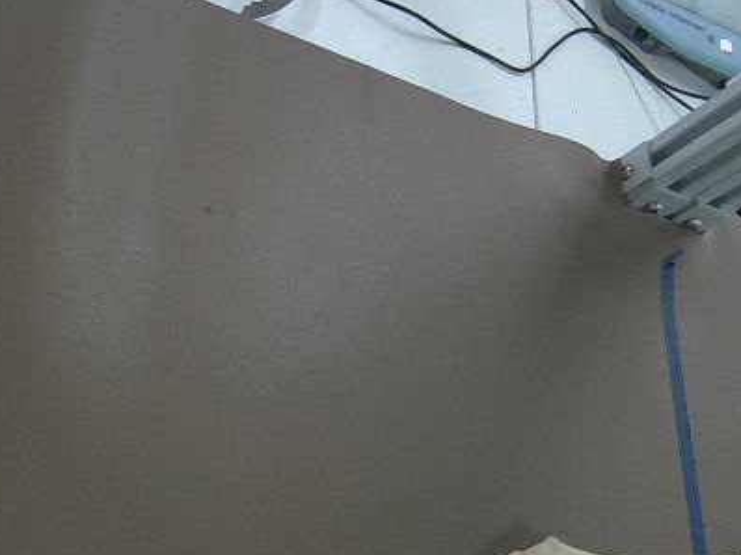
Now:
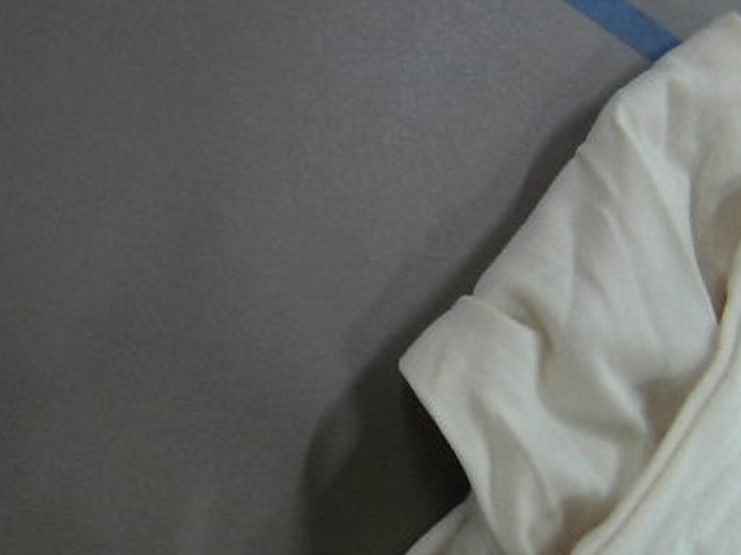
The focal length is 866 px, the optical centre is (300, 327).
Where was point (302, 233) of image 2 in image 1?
out of view
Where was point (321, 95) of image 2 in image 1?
out of view
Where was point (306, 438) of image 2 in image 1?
out of view
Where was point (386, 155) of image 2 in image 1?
out of view
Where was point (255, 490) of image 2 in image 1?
out of view
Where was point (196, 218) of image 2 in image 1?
out of view
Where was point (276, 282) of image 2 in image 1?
out of view
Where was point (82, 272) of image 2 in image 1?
out of view
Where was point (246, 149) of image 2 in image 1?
out of view
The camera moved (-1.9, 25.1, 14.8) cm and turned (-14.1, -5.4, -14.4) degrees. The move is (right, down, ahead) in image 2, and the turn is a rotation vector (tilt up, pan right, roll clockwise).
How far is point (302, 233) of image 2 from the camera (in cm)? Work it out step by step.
Match in image 1: out of view, so can't triangulate
Estimated depth ≈ 17.0 cm
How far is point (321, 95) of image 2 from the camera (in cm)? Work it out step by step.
Match in image 1: out of view, so can't triangulate
Estimated depth ≈ 17.3 cm
